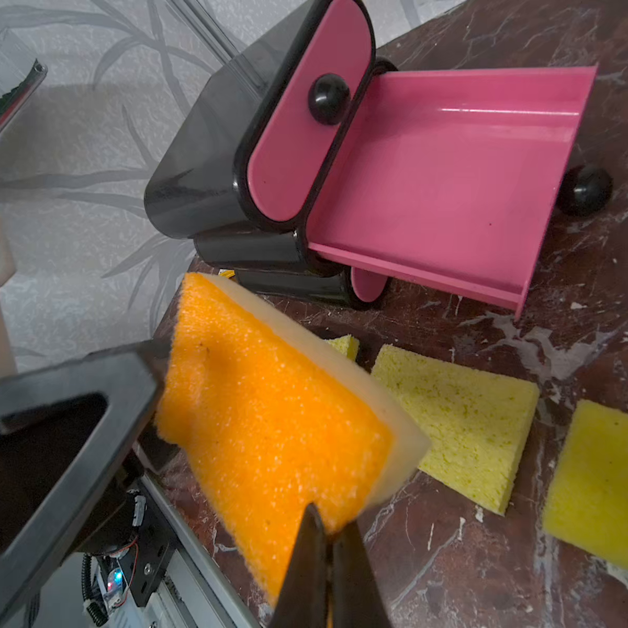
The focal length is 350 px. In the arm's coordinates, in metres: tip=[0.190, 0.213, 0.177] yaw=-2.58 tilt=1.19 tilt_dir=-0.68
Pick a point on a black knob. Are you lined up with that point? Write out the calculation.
Black knob: at (332, 92)
Where the gripper would land if it went straight down: (513, 553)
Offset right in the picture ~ -0.005 m
Offset up in the picture ~ 0.244 m
Picture right, in the arm's axes = (cos(yaw), sin(yaw)) = (cos(-2.58), sin(-2.58)) = (-0.846, -0.533)
Picture up, in the arm's axes = (-sin(yaw), cos(yaw)) = (0.533, -0.846)
Move = offset right * picture right + offset up * picture up = -0.005 * (-0.846, -0.533) + 0.244 * (0.533, -0.846) = (0.134, -0.204) m
Goal = tip + move = (0.190, 0.213) + (0.134, -0.204) = (0.324, 0.009) m
Length of the move = sqrt(0.134**2 + (-0.204)**2) = 0.244 m
Lined up (within 0.02 m)? 0.244 >= 0.02, so no
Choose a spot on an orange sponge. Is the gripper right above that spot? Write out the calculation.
Orange sponge: at (282, 422)
Where the gripper would land if it went straight down: (513, 553)
Offset right in the picture ~ -0.002 m
Offset up in the picture ~ 0.020 m
Picture right, in the arm's axes = (cos(yaw), sin(yaw)) = (cos(-2.58), sin(-2.58)) = (-0.846, -0.533)
Picture up, in the arm's axes = (-sin(yaw), cos(yaw)) = (0.533, -0.846)
Move = offset right * picture right + offset up * picture up = -0.002 * (-0.846, -0.533) + 0.020 * (0.533, -0.846) = (0.012, -0.016) m
Goal = tip + move = (0.190, 0.213) + (0.012, -0.016) = (0.202, 0.197) m
Length of the move = sqrt(0.012**2 + (-0.016)**2) = 0.02000 m
Lined up (within 0.02 m)? 0.02000 >= 0.02, so no
